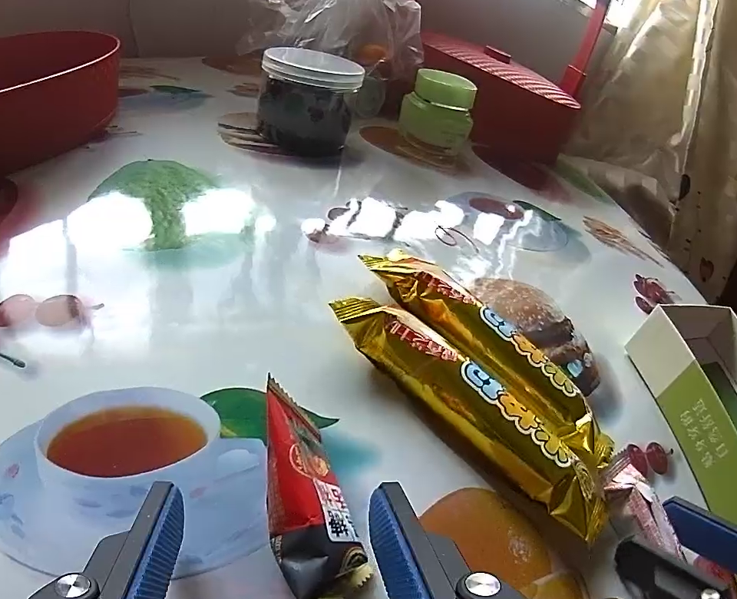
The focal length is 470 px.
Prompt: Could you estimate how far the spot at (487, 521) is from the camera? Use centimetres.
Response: 15 cm.

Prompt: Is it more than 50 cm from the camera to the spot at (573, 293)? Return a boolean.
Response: false

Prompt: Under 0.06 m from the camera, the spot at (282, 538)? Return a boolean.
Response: false

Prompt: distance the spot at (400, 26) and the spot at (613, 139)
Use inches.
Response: roughly 21 in

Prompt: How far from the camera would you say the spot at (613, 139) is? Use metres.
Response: It's roughly 0.73 m from the lens.

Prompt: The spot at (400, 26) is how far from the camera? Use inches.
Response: 15 in from the camera.

